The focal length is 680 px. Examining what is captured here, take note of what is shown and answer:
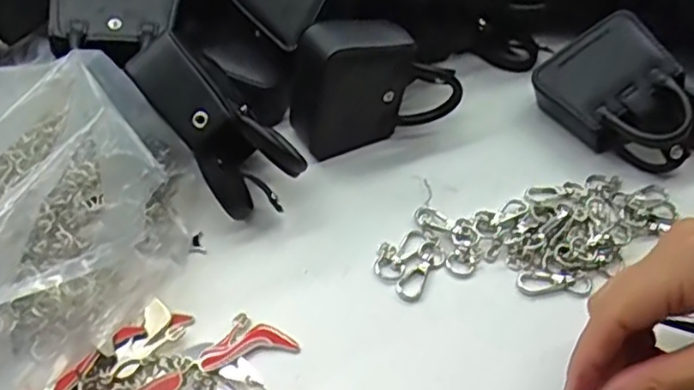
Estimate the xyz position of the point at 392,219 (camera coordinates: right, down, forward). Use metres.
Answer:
(0.026, 0.014, 0.393)

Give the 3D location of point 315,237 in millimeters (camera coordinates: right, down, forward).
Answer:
(-18, 23, 376)

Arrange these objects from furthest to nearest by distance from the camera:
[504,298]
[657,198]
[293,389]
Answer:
[657,198] > [504,298] > [293,389]

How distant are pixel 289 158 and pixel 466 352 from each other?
0.133 meters

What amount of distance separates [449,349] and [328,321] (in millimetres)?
61

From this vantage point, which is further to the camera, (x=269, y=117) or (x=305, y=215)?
(x=269, y=117)

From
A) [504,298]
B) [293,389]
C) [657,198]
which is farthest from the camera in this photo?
[657,198]

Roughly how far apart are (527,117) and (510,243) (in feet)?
0.426

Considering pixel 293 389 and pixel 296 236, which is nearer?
pixel 293 389

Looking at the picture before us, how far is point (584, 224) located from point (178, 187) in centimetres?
23.4

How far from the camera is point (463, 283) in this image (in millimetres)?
366

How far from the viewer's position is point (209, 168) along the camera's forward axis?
1.155 ft

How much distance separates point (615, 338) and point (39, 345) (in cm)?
25.3

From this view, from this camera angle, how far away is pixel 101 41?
1.262 feet

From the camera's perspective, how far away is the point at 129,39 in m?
0.389

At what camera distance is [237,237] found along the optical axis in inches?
14.58

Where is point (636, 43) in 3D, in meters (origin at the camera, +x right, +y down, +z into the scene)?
(0.183, -0.096, 0.432)

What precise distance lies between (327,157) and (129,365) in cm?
17.1

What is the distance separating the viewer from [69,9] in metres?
0.390

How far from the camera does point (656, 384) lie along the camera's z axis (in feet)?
0.875

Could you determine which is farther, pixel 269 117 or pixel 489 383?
pixel 269 117

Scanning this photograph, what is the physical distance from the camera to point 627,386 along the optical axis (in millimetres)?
271

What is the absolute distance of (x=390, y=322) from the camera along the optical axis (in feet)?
1.135
